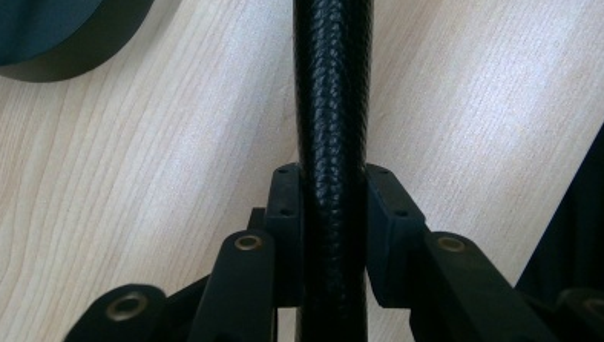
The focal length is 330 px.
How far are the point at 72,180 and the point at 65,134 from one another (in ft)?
0.09

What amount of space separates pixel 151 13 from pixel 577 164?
0.23m

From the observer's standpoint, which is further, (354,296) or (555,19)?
(555,19)

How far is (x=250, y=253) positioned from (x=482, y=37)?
0.16m

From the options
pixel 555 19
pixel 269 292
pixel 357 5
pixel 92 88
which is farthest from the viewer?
pixel 92 88

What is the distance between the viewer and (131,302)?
0.06 meters

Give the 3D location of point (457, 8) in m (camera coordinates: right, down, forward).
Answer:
(0.077, -0.081, 0.165)

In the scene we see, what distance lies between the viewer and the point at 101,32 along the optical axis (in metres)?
0.17

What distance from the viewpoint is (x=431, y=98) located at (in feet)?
0.55

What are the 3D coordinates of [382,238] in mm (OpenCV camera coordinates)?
(19, 16, 81)

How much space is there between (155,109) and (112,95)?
2.7 cm

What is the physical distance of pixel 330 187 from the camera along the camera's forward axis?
0.09 metres

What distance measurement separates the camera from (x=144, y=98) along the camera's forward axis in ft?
0.60

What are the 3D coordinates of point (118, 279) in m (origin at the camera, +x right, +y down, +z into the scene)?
(-0.105, 0.062, 0.188)

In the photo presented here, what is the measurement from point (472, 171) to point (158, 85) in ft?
0.56

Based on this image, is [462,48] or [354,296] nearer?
[354,296]

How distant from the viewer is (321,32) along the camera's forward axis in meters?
0.09

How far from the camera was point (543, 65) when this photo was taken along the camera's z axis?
0.532ft

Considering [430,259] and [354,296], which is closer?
[430,259]

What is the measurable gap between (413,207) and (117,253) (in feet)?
0.57

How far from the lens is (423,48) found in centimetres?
16.8

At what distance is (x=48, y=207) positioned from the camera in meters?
0.19

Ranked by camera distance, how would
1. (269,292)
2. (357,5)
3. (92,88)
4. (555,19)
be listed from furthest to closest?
1. (92,88)
2. (555,19)
3. (357,5)
4. (269,292)
